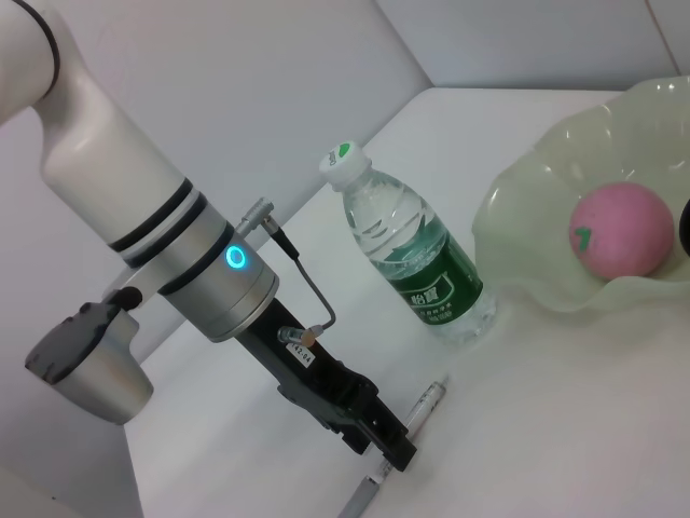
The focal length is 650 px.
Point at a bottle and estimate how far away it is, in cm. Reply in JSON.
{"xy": [416, 264], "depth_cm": 45.9}
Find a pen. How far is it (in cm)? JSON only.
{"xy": [423, 407], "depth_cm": 47.1}
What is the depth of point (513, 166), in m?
0.532
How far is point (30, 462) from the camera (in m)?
0.829
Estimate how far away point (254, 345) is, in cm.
40.0
